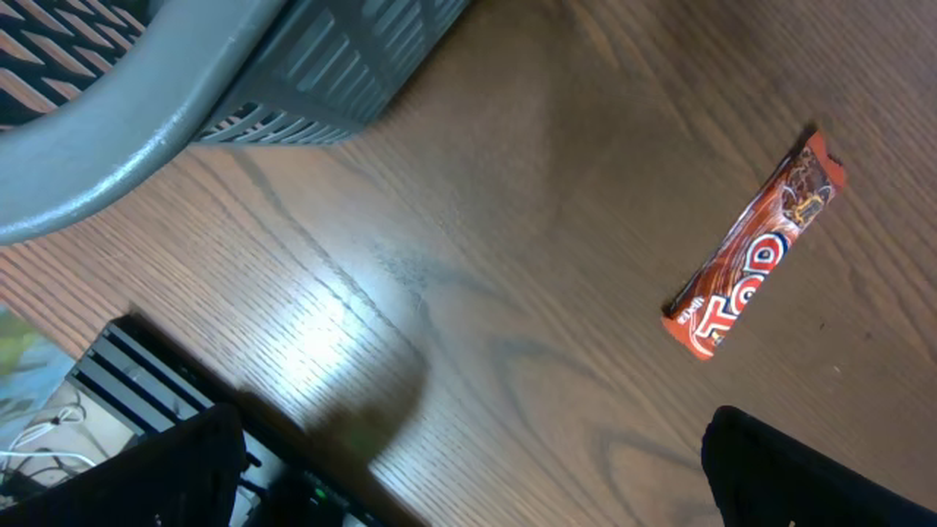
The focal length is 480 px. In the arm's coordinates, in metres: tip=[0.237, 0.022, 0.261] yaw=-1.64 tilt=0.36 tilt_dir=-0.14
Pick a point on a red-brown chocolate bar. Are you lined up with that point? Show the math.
Red-brown chocolate bar: pixel (805, 183)
Going straight down, the gripper lands at: (461, 272)
Offset right in the picture: about 0.253 m
Offset up in the picture: about 0.071 m
Picture right, in the arm's axes = (cos(yaw), sin(yaw)) = (cos(-1.64), sin(-1.64)) = (-0.069, -0.998)
Picture up, in the arm's axes = (-sin(yaw), cos(yaw)) = (0.998, -0.069)
Move = offset right * picture right + offset up * picture up = 0.253 * (-0.069, -0.998) + 0.071 * (0.998, -0.069) = (0.053, -0.257) m
Goal = tip + move = (0.237, 0.022) + (0.053, -0.257) = (0.290, -0.235) m
Length of the move = sqrt(0.053^2 + (-0.257)^2) = 0.262 m
Lined up (within 0.02 m)? 0.262 >= 0.02, so no
